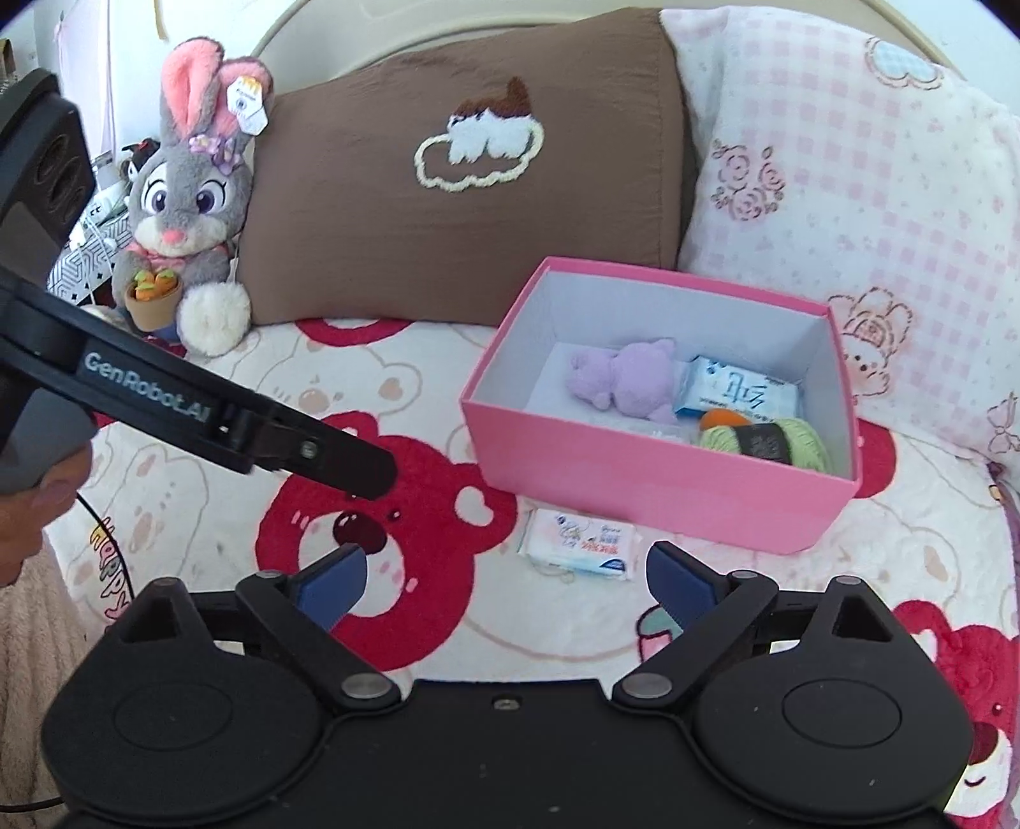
What's the span of the small white tissue pack at (579, 544) along its longest direction? Use millimetres. -> About 84 millimetres.
Is the pink checked pillow at (848, 192) farther from the camera than the grey rabbit plush at (185, 211), or is it the other way around? -> It would be the grey rabbit plush.
What's the as-the-crow-flies distance from the brown pillow at (459, 185) to the pink checked pillow at (848, 192)? Use millimetres. -> Estimated: 377 millimetres.
I'd like the distance from the camera to the brown pillow at (459, 185). Use millimetres. -> The depth is 437 millimetres.
Measure the purple plush at (622, 380) to the blue tissue pack at (737, 393), straight line. Use millimetres. -> Roughly 114 millimetres in a straight line.
